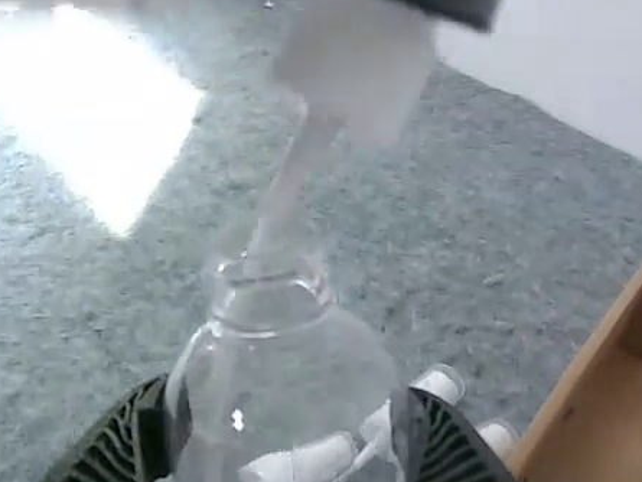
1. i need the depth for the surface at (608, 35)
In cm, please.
51.8
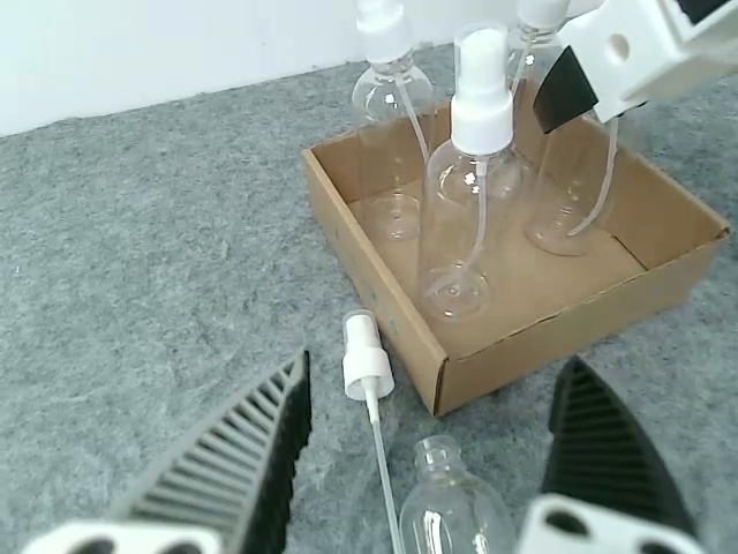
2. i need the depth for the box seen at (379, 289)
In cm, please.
27.8
